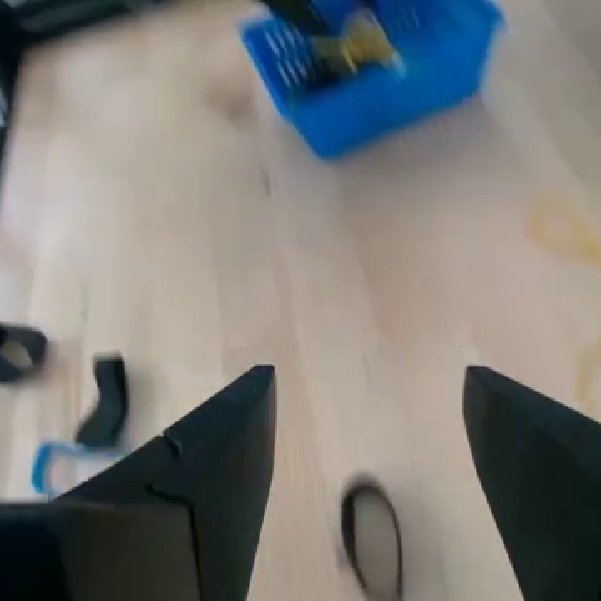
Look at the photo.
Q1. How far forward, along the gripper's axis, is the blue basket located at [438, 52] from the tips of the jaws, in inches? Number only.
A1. 10.6

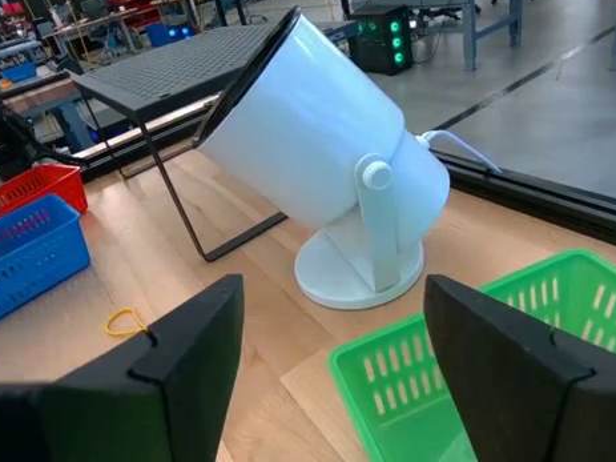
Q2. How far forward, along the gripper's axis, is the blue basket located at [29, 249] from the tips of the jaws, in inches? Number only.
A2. 10.8

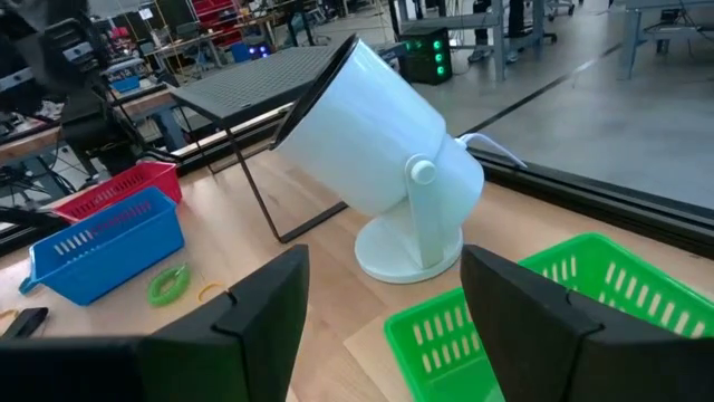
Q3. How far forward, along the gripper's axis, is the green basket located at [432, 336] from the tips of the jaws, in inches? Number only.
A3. 3.3

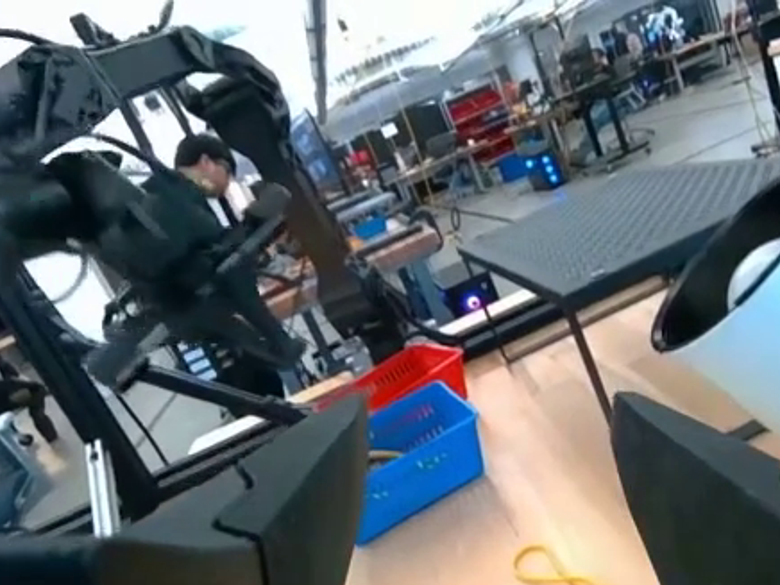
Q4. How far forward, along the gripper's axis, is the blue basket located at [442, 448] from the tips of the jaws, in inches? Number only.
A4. 12.2

